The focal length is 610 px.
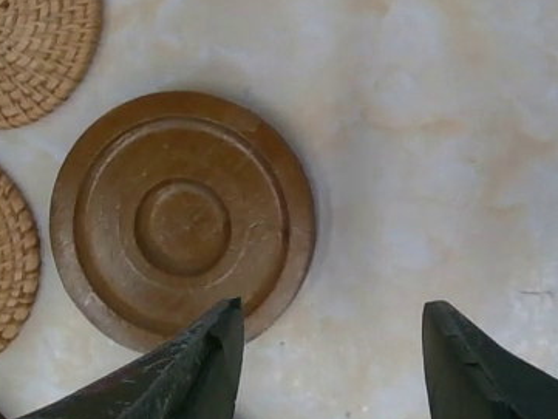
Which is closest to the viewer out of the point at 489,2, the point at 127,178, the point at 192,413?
the point at 192,413

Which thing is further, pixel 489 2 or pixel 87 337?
pixel 87 337

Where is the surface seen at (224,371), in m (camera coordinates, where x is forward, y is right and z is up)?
(0.124, -0.011, -0.033)

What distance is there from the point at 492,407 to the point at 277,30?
201 millimetres

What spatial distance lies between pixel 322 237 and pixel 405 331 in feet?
0.171

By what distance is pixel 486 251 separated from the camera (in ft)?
0.783

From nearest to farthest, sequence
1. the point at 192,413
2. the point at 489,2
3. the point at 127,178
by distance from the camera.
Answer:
the point at 192,413
the point at 489,2
the point at 127,178

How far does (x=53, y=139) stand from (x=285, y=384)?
0.143 meters

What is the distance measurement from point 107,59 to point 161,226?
0.074 meters

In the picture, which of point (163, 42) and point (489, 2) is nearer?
point (489, 2)

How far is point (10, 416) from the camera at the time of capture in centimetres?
28.0

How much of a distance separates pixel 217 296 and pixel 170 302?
20 millimetres

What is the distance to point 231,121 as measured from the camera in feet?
0.800

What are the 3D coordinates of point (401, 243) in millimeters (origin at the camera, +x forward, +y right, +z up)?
(245, 50, -14)

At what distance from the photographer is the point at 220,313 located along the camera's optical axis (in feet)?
0.417

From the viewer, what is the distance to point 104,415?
0.078 m

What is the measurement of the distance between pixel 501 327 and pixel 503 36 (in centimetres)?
11.7

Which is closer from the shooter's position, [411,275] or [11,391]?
[411,275]

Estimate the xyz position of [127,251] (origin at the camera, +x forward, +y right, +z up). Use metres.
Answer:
(0.259, -0.062, -0.017)

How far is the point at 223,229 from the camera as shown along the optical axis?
9.89 inches

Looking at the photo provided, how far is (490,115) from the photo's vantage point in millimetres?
236

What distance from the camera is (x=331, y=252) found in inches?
9.84

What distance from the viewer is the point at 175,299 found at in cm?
25.5
